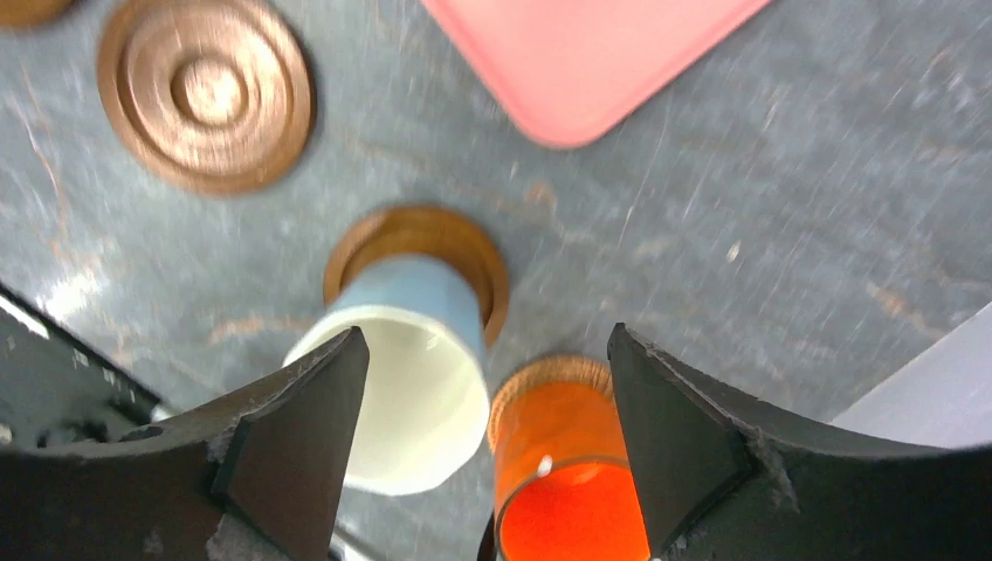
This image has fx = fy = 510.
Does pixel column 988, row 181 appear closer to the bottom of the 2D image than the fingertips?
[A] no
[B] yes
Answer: A
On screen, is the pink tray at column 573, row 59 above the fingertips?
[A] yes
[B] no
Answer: A
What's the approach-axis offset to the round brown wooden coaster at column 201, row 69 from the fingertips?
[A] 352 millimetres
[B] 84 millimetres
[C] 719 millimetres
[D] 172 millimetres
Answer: D
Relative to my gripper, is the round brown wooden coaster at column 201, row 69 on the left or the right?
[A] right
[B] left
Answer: B
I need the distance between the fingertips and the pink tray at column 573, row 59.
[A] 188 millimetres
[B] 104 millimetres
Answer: A
